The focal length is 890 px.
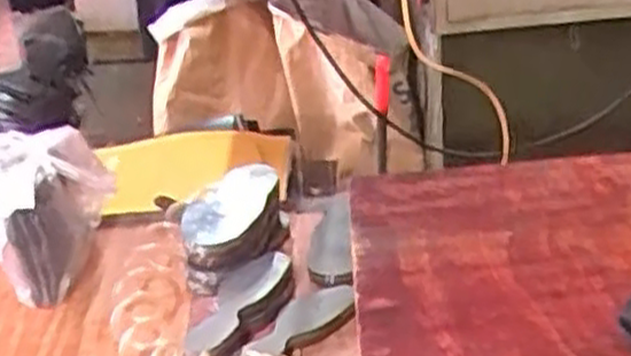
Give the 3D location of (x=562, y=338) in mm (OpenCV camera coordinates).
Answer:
(197, 128, 709)

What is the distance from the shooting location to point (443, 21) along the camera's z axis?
1911 mm

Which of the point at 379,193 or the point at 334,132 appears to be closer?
the point at 379,193

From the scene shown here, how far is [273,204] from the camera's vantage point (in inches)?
51.29

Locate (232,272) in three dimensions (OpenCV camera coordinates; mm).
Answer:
(-109, 124, 1174)

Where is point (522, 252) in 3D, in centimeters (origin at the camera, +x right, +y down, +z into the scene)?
(19.5, 7.0, 83.7)

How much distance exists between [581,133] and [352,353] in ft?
4.465

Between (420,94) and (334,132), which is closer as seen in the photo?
(420,94)

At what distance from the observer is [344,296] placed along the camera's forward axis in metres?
1.117

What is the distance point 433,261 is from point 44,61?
213.7 centimetres

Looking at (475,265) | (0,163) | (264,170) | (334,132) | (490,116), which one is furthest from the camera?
(334,132)

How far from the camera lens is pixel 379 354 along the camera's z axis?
0.723 m

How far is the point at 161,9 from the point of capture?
2.744m

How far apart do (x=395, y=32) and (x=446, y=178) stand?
1.621m

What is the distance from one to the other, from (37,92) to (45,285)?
1511 mm

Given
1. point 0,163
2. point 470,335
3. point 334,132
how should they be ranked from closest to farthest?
point 470,335
point 0,163
point 334,132

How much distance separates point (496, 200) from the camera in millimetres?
944

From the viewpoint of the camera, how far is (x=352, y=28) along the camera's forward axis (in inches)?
101.96

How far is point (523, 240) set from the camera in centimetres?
85.0

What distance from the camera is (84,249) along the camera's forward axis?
127.3cm

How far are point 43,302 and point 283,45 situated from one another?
1718 millimetres

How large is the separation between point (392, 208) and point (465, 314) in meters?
0.193

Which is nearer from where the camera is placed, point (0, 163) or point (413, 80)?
point (0, 163)
